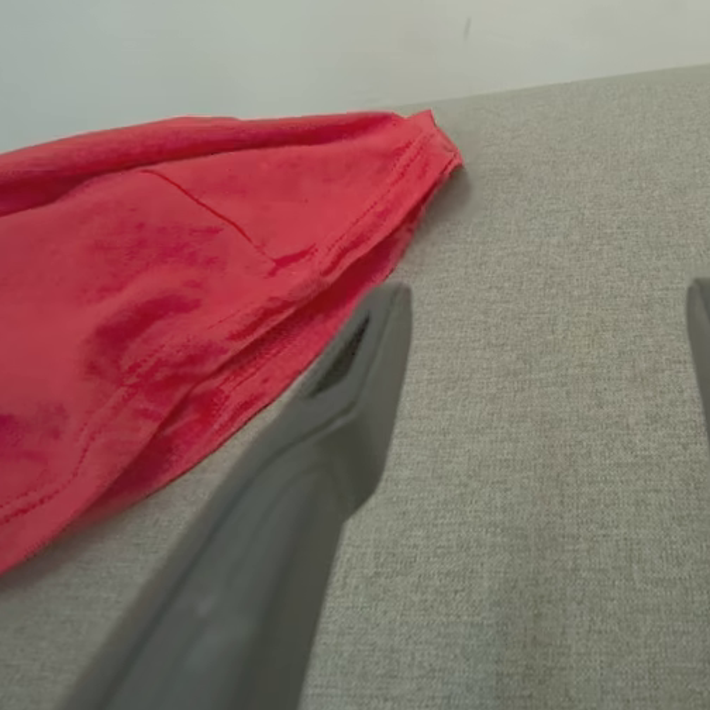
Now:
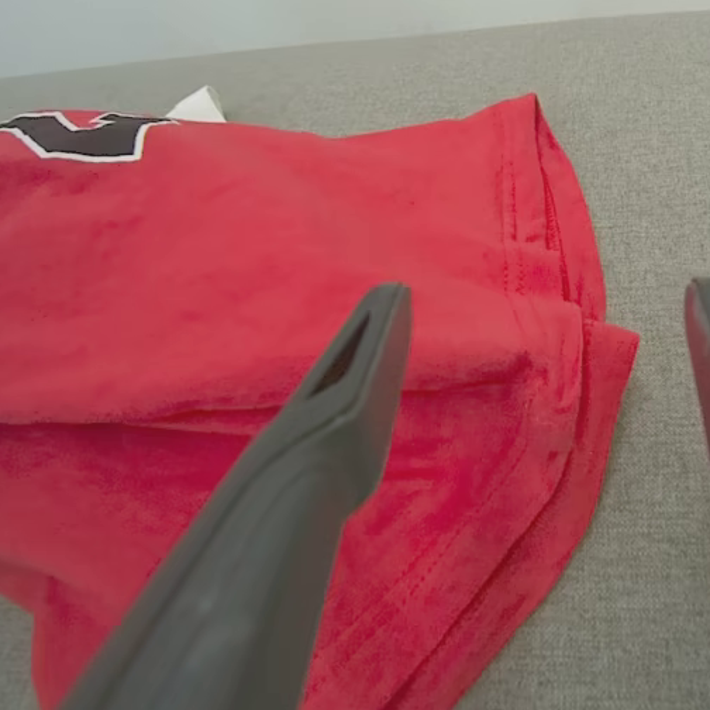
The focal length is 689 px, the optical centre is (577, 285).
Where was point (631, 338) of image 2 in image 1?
out of view
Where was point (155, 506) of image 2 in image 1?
hidden
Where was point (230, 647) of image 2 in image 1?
on the gripper
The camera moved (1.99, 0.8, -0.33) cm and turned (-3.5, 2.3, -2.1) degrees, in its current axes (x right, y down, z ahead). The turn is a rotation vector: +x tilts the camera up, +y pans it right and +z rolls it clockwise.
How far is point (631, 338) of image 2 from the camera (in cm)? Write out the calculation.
Match in image 1: out of view, so can't triangulate
Depth by eye ~ 19.0 cm
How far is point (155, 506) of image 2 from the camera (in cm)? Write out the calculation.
Match in image 1: hidden, so can't triangulate
Depth by eye ~ 18.0 cm
